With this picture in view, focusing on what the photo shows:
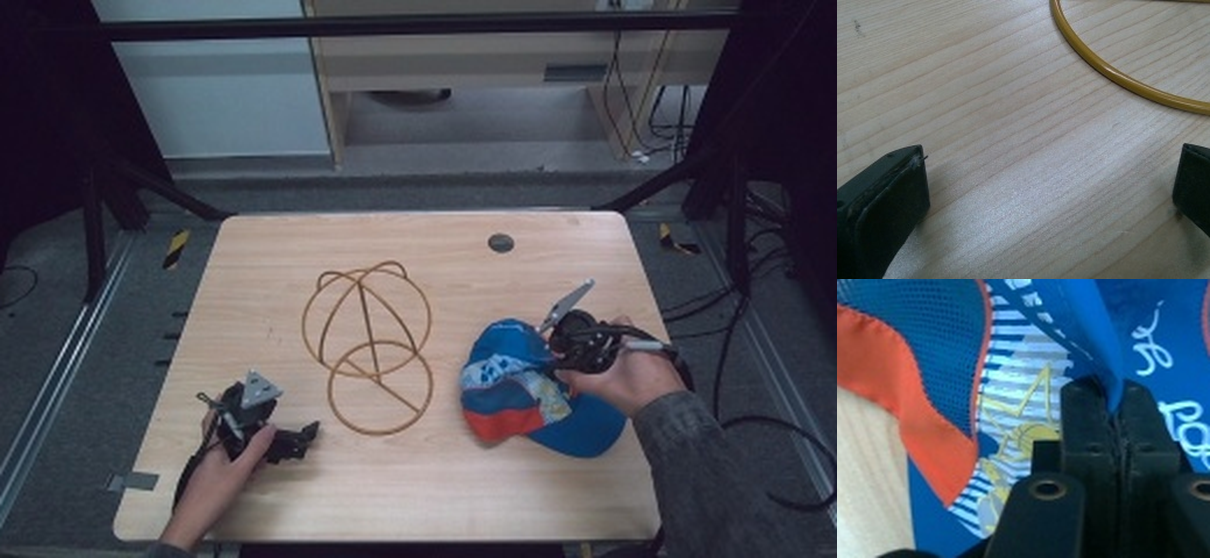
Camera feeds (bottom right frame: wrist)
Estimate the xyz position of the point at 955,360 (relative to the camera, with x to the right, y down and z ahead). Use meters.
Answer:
(-0.020, -0.017, 0.139)

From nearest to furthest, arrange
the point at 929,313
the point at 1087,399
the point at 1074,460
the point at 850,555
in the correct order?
the point at 1074,460 < the point at 1087,399 < the point at 929,313 < the point at 850,555

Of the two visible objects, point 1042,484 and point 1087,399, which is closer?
point 1042,484

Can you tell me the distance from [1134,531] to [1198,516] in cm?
1.9

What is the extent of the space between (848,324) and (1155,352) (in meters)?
0.101

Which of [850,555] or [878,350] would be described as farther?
[850,555]

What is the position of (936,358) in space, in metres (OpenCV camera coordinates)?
(-0.026, -0.018, 0.144)

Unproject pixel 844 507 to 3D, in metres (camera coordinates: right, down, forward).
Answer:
(-0.068, 0.034, 0.184)

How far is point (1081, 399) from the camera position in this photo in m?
0.102

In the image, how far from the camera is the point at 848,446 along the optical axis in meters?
0.185

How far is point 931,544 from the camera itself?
0.573 feet

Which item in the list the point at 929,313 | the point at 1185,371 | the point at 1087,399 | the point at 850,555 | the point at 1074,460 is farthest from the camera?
the point at 850,555

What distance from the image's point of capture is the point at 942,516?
0.170 metres

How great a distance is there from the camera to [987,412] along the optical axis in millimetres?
126

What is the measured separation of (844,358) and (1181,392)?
11.6 centimetres

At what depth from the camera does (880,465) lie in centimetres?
18.4

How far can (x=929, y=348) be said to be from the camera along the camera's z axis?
144mm

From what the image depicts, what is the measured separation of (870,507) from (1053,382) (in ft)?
0.346

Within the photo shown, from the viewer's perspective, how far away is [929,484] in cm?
16.7

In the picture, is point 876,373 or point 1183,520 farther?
point 876,373

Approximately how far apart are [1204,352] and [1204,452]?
0.035 metres

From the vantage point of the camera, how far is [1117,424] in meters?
0.093

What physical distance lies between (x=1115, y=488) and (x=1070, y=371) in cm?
3.6
